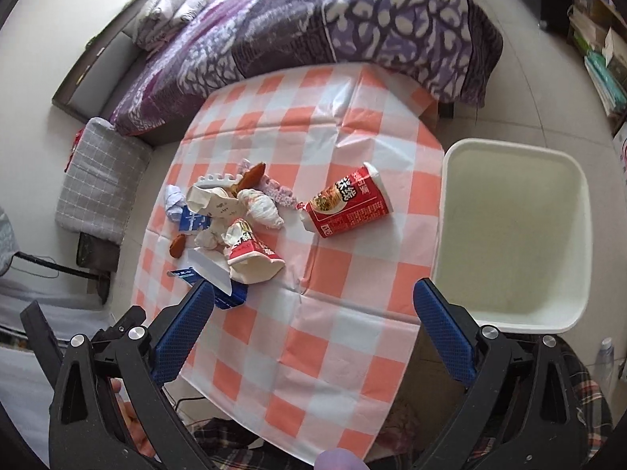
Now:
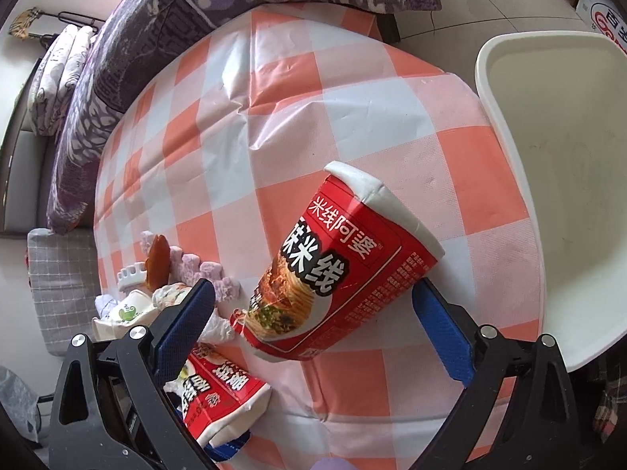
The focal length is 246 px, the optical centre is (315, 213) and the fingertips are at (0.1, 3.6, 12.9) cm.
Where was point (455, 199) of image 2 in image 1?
[408, 198]
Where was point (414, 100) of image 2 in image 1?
[413, 154]
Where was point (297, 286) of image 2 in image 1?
[337, 193]
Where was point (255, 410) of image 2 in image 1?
[269, 271]
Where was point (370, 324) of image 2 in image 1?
[352, 233]
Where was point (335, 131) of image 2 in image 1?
[374, 154]
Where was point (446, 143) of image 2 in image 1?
[415, 176]
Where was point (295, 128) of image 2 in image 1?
[358, 146]
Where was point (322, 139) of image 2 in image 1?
[367, 155]
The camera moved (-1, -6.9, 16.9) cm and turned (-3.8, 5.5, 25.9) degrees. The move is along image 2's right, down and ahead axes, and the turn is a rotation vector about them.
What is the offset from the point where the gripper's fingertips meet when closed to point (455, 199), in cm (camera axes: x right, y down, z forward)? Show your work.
Match in image 1: (408, 198)
Lens distortion: too large to triangulate
Estimated depth ≈ 11.0 cm
Right of the camera ≈ 7.1 cm
Down from the camera ≈ -0.8 cm
From the fingertips = (right, down, depth) - fingertips = (7.1, -0.8, 11.0) - (0.1, 3.6, 12.9) = (7.0, -4.4, -1.9) cm
Between the fingers? no
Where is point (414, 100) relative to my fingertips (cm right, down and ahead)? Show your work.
Match in image 1: (413, 154)
Lens distortion: significant, but it mostly cancels in the depth
With the camera's turn undone = (413, 154) rotated by (3.8, -5.5, -25.9) degrees = (351, 107)
Parallax in x = 351 - 414 = -63 px
Pixels from centre = 351 - 315 = 36 px
Depth = (focal length × move right - pixels from centre × move ahead) / parallax = (246 × (-1) - 36 × 16.9) / (-63) = (-246 - 608.4) / (-63) = -854.4 / (-63) = 13.6 cm
Right of the camera ≈ 6.3 cm
Down from the camera ≈ -7.3 cm
From the fingertips = (right, down, depth) - fingertips = (6.3, -7.3, 13.6) - (0.1, 3.6, 12.9) = (6.2, -10.9, 0.7) cm
Between the fingers? no
